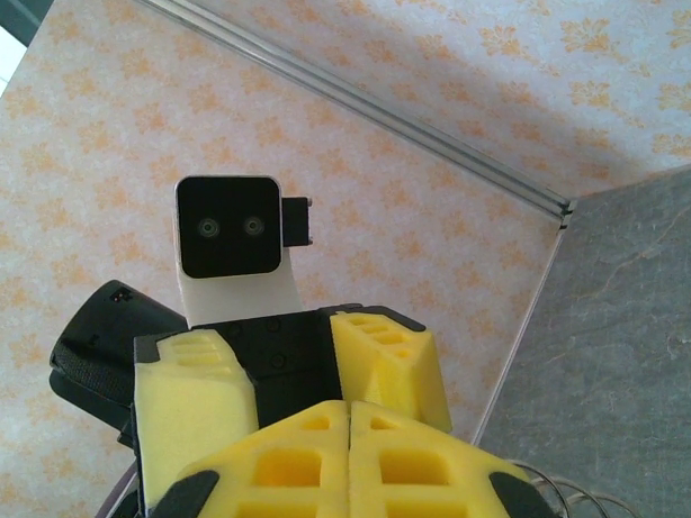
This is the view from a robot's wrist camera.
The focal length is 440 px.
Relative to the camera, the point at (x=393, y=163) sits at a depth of 0.787 m.
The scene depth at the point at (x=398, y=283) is 0.785 m.
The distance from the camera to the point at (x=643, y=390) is 0.452 m.
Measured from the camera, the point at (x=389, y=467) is 0.071 m away.
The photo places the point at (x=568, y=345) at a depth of 0.595 m.
